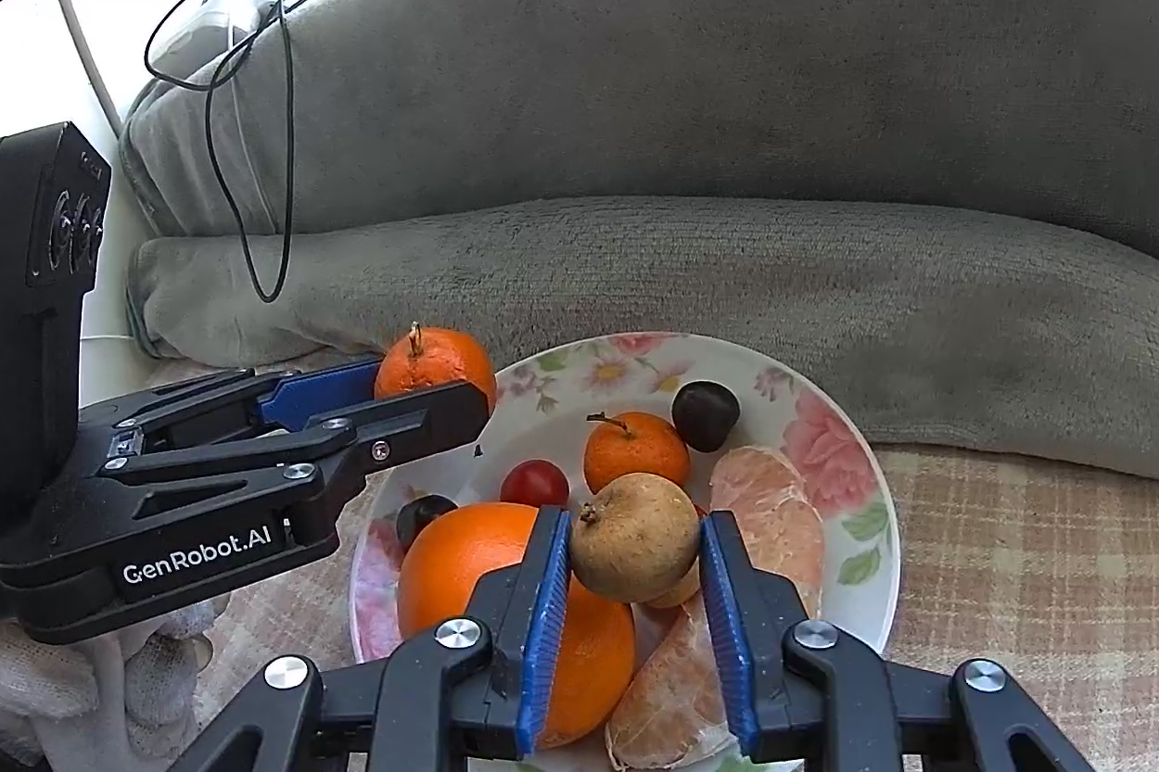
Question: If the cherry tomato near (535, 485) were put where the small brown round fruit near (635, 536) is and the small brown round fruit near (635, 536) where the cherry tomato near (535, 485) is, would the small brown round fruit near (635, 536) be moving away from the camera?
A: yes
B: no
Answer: A

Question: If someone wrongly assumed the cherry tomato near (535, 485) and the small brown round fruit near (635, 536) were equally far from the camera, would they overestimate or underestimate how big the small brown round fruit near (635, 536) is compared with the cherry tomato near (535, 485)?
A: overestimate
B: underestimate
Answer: A

